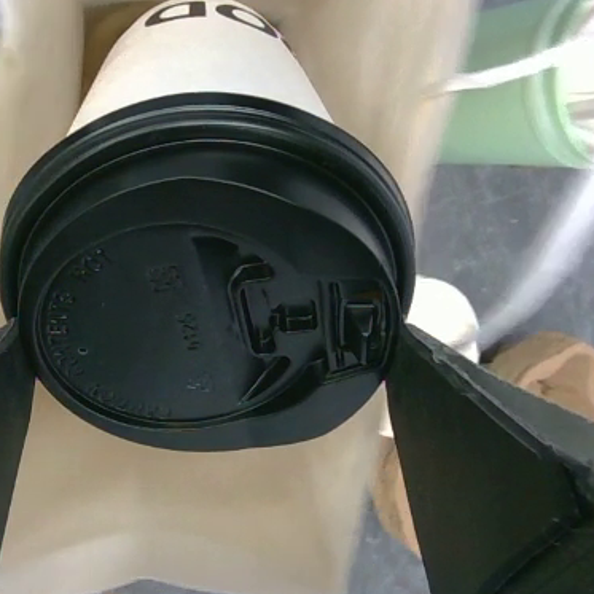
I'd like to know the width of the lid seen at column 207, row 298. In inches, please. Approximately 3.2 in.
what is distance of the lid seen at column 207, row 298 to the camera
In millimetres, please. Approximately 133 mm.
